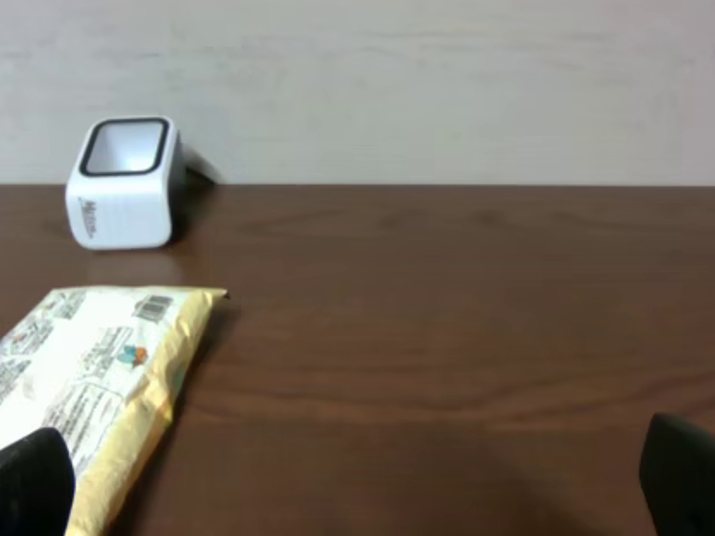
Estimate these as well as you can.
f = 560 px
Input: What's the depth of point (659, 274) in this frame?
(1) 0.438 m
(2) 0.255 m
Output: 1
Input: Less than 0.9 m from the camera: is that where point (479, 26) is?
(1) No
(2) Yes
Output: 2
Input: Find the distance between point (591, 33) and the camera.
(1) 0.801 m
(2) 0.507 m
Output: 2
